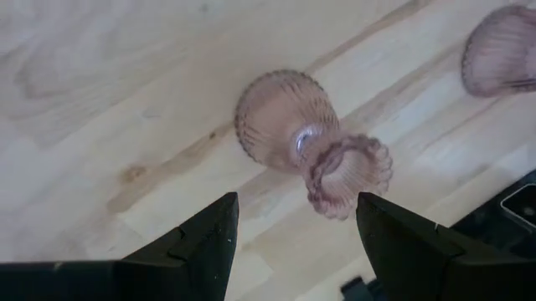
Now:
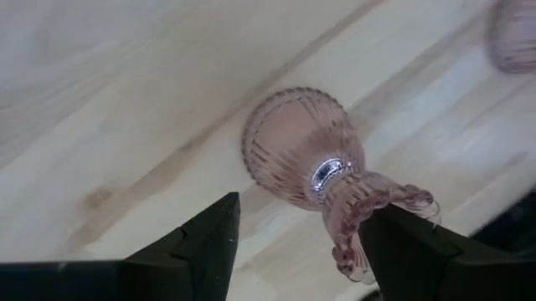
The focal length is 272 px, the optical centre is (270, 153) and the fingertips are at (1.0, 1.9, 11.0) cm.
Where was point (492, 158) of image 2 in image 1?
[461, 167]
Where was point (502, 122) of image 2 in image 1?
[469, 137]
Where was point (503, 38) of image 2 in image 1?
[471, 67]
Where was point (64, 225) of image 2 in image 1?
[101, 194]
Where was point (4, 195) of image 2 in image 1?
[55, 165]
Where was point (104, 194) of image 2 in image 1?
[138, 170]
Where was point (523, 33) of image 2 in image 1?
[488, 65]
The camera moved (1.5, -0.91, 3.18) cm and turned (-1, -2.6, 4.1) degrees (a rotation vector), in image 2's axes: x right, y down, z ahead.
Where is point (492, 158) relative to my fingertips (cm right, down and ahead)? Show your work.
Match in image 1: (461, 167)
Lens distortion: small
Without the rotation = (461, 167) rotated by (1, 2.6, -4.1) degrees = (480, 148)
Parallax in x = 480 - 492 = -12 px
Pixels from centre = 480 - 270 = 210 px
Depth = (focal length * move right - pixels from centre * move ahead) / parallax = (272 * 1.5 - 210 * 3.18) / (-12) = (408 - 667.8) / (-12) = -259.8 / (-12) = 21.7 cm
Right of the camera ~ 18.0 cm
Down from the camera ~ 0.4 cm
From the fingertips = (right, down, depth) - fingertips = (18.0, 0.4, 21.7) - (1.0, 1.9, 11.0) = (17.0, -1.5, 10.7) cm
Is that point where the fingertips would close? no
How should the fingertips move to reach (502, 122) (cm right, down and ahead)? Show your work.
Match in image 1: (469, 137)
Lens distortion: small
Without the rotation = (469, 137) rotated by (1, 2.6, -4.1) degrees = (487, 116)
Parallax in x = 487 - 502 = -15 px
Pixels from centre = 487 - 270 = 217 px
Depth = (focal length * move right - pixels from centre * move ahead) / parallax = (272 * 1.5 - 217 * 3.18) / (-15) = (408 - 690.06) / (-15) = -282.06 / (-15) = 18.8 cm
Right of the camera ~ 16.3 cm
Down from the camera ~ -2.2 cm
From the fingertips = (right, down, depth) - fingertips = (16.3, -2.2, 18.8) - (1.0, 1.9, 11.0) = (15.3, -4.1, 7.8) cm
Is that point where the fingertips would close? no
